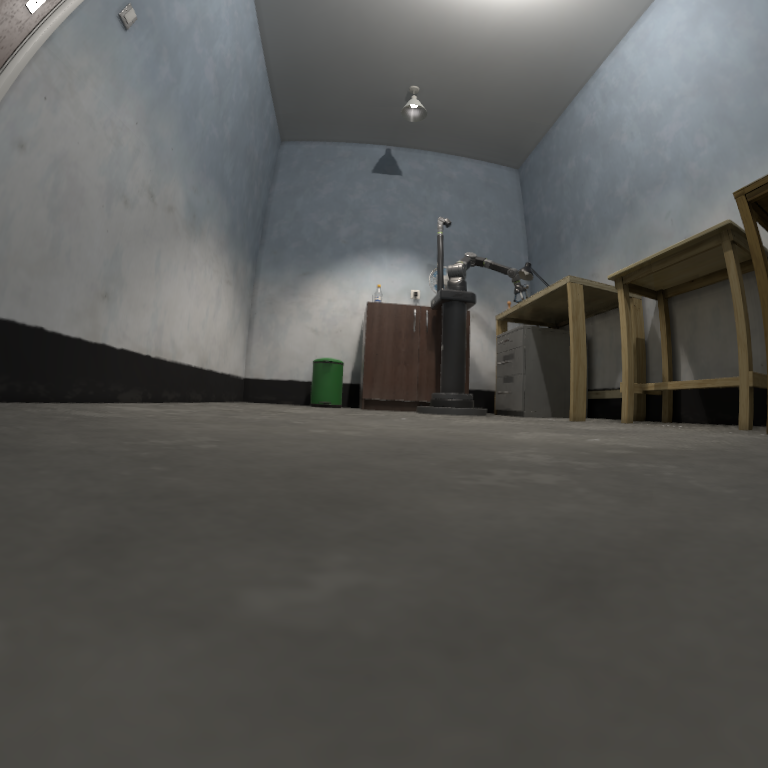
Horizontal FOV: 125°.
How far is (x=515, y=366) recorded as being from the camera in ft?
7.33

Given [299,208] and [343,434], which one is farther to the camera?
[299,208]

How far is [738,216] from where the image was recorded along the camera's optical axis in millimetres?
914

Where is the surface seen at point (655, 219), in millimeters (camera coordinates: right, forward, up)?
(1619, 1501, 981)

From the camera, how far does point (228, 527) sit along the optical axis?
14.7cm

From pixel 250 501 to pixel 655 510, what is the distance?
0.833ft

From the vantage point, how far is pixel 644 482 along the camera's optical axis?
244 millimetres

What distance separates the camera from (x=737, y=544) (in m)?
0.09

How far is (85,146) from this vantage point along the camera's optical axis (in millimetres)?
624

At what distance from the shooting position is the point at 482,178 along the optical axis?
10.468 ft

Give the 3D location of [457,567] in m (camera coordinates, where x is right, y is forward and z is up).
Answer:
(0.029, 0.123, -0.072)

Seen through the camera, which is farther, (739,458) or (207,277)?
(207,277)

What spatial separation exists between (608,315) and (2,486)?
266.5 cm

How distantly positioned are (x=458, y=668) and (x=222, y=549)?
10.2cm

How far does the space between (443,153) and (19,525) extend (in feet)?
13.28

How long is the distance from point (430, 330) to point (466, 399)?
63.9 centimetres

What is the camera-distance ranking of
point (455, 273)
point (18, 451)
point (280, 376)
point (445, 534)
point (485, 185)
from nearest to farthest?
point (445, 534) < point (18, 451) < point (455, 273) < point (280, 376) < point (485, 185)

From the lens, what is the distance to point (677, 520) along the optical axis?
5.65 inches

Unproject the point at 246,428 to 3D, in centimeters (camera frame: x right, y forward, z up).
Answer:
(-26.1, 63.2, -8.5)

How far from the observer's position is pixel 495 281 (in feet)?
10.29

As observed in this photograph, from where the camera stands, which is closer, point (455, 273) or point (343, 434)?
point (343, 434)

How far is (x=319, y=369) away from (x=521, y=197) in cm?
279.6

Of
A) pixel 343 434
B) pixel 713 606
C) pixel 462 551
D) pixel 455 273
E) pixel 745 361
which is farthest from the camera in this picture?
pixel 455 273
